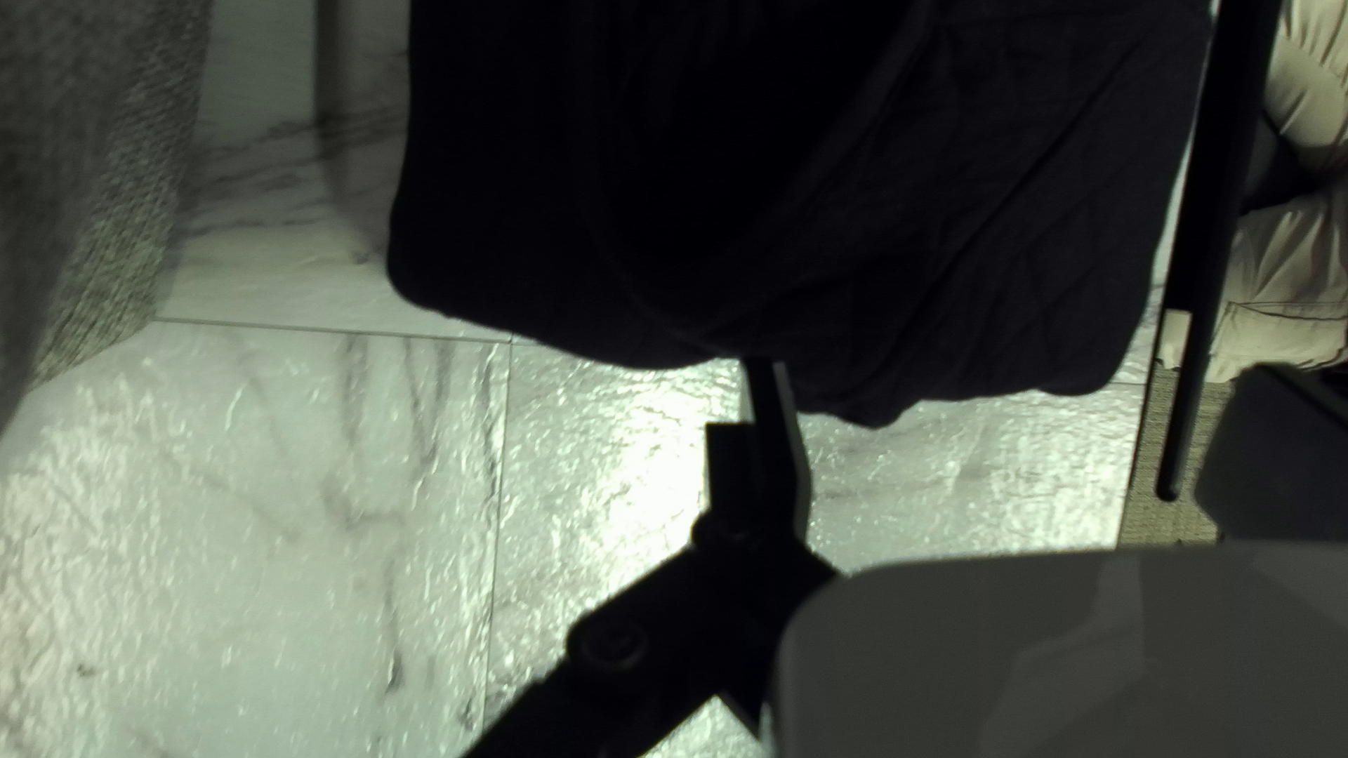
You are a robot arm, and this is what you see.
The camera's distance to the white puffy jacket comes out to 36.3 inches.
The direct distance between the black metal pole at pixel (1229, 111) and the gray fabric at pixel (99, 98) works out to 16.8 inches.
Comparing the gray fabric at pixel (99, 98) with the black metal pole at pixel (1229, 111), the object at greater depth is the black metal pole.
